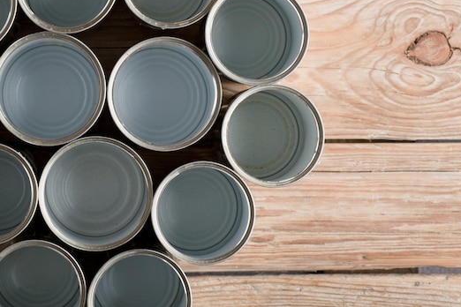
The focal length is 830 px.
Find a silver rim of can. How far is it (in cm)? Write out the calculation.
Pixel: (165, 146)
Edge pixels: (134, 45), (194, 142)
Span in the image = √((194 − 134)² + (142 − 45)²) = 114 px
Real span ≈ 7.4 cm
Distance from the camera = focal length × real span / span in the image = 830 × 7.4 / 114 = 53.9 cm
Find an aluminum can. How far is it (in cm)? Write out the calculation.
Pixel: (95, 193)
Edge pixels: (57, 236), (133, 151)
Span in the image = √((133 − 57)² + (236 − 151)²) = 114 px
Real span ≈ 7.7 cm
Distance from the camera = focal length × real span / span in the image = 830 × 7.7 / 114 = 56.1 cm
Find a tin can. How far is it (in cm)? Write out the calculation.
Pixel: (164, 93)
Edge pixels: (121, 56), (207, 131)
Span in the image = √((207 − 121)² + (131 − 56)²) = 114 px
Real span ≈ 7.7 cm
Distance from the camera = focal length × real span / span in the image = 830 × 7.7 / 114 = 56.1 cm
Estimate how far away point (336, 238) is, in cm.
60.8
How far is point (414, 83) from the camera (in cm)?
61.0
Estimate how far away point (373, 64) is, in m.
0.607
